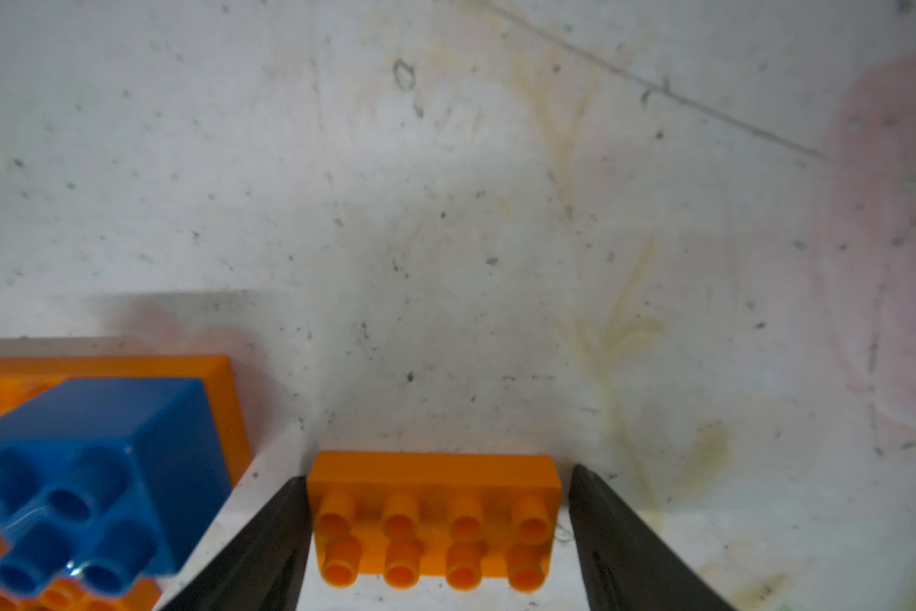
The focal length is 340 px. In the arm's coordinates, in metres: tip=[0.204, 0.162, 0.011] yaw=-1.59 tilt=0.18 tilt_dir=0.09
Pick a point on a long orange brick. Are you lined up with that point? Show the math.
Long orange brick: at (435, 523)
Going straight down, the gripper lands at: (439, 494)
Error right in the picture ≈ -0.001 m
Error up in the picture ≈ -0.002 m
Picture right, in the arm's axes = (cos(yaw), sin(yaw)) = (cos(-1.59), sin(-1.59)) = (-0.019, -1.000)
Picture up, in the arm's axes = (-sin(yaw), cos(yaw)) = (1.000, -0.019)
Move = error right · picture right + error up · picture up = -0.001 · (-0.019, -1.000) + (-0.002) · (1.000, -0.019) = (-0.002, 0.001) m
Goal = tip + move = (0.204, 0.162) + (-0.002, 0.001) = (0.202, 0.163) m
Distance to move = √((-0.002)² + 0.001²) = 0.002 m
Lined up (within 0.02 m)? 0.002 < 0.02, so yes
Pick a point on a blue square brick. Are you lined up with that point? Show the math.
Blue square brick: at (112, 449)
Going straight down, the gripper lands at: (439, 494)
Error right in the picture ≈ -0.056 m
Error up in the picture ≈ 0.035 m
Picture right, in the arm's axes = (cos(yaw), sin(yaw)) = (cos(-1.59), sin(-1.59)) = (-0.019, -1.000)
Picture up, in the arm's axes = (-sin(yaw), cos(yaw)) = (1.000, -0.019)
Move = error right · picture right + error up · picture up = -0.056 · (-0.019, -1.000) + 0.035 · (1.000, -0.019) = (0.036, 0.055) m
Goal = tip + move = (0.204, 0.162) + (0.036, 0.055) = (0.240, 0.217) m
Distance to move = √(0.036² + 0.055²) = 0.066 m
Lined up (within 0.02 m)? 0.066 ≥ 0.02, so no
